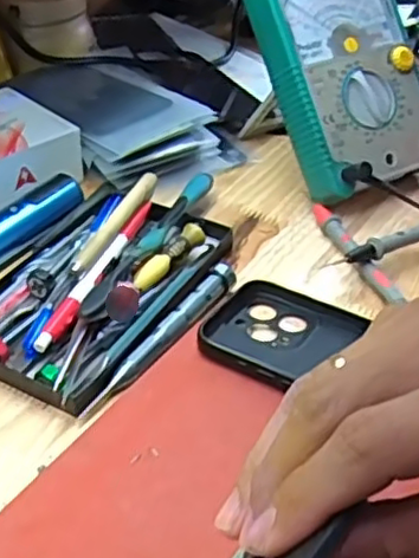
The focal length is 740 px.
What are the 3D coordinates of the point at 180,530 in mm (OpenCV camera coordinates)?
(-13, 107, 319)

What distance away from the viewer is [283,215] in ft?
1.73

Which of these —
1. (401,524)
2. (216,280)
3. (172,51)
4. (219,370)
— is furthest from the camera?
(172,51)

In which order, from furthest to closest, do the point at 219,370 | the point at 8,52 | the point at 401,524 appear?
the point at 8,52 > the point at 219,370 > the point at 401,524

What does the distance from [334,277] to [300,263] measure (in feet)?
0.08

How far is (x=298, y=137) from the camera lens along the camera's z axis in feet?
1.68

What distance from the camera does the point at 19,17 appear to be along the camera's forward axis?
2.099 ft

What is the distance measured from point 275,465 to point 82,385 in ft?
0.60

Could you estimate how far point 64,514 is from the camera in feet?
1.04

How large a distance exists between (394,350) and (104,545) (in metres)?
0.16

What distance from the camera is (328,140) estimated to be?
503 millimetres

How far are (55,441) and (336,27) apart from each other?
1.114ft

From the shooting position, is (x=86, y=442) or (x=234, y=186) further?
(x=234, y=186)

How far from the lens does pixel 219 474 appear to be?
345mm

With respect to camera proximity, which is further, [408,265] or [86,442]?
[408,265]

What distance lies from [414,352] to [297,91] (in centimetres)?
31.7

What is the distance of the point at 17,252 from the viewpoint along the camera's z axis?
18.40 inches

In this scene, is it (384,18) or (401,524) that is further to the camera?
(384,18)

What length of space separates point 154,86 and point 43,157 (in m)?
0.12

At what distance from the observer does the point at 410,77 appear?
53.7cm

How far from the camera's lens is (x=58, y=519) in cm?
31.5

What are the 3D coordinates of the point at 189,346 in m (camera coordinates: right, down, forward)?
(-0.011, 0.037, 0.404)

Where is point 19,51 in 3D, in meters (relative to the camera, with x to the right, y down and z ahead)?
(-0.170, -0.204, 0.645)
